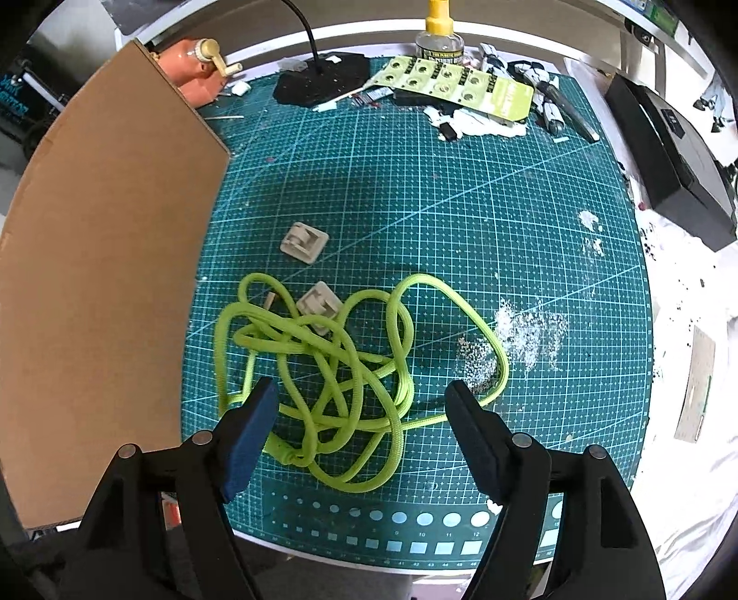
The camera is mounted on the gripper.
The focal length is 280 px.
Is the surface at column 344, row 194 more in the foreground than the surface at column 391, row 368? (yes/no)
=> no
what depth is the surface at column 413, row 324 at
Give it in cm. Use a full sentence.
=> In this image, the depth of the surface at column 413, row 324 is roughly 16.2 centimeters.
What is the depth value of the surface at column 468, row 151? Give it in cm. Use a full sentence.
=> The depth of the surface at column 468, row 151 is 17.3 centimeters.
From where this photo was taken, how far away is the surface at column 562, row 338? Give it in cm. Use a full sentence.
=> From where the picture was taken, the surface at column 562, row 338 is about 14.2 centimeters away.
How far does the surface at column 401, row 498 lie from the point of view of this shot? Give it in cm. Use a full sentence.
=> In this image, the depth of the surface at column 401, row 498 is roughly 14.4 centimeters.
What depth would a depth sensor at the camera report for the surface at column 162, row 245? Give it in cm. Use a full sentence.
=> The distance from the camera to the surface at column 162, row 245 is 15.3 centimeters.
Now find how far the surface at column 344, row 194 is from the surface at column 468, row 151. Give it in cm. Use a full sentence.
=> The estimated distance from the surface at column 344, row 194 to the surface at column 468, row 151 is 9.7 centimeters.
